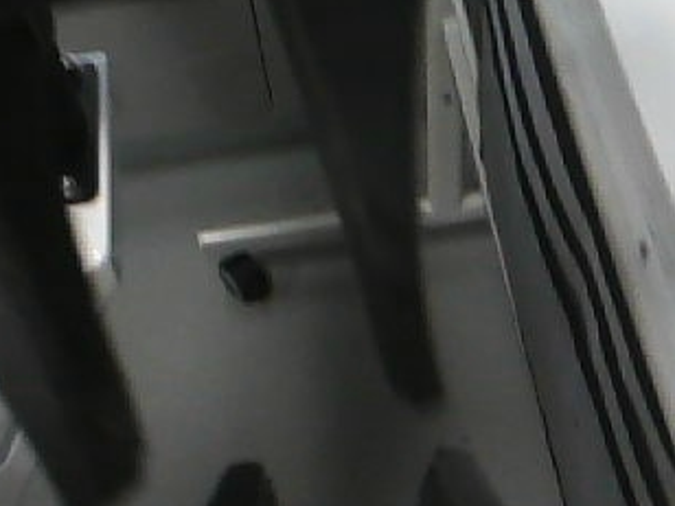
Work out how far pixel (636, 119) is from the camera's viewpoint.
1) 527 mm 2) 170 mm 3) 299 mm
3) 299 mm
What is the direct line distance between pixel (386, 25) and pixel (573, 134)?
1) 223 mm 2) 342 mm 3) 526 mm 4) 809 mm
1) 223 mm
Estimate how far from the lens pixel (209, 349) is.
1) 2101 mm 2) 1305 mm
2) 1305 mm
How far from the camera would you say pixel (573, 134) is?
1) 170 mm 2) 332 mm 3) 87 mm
2) 332 mm
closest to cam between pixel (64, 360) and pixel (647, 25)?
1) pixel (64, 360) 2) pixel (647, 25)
1) pixel (64, 360)
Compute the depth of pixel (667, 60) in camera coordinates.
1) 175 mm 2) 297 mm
2) 297 mm
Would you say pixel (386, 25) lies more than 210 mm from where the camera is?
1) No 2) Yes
1) No
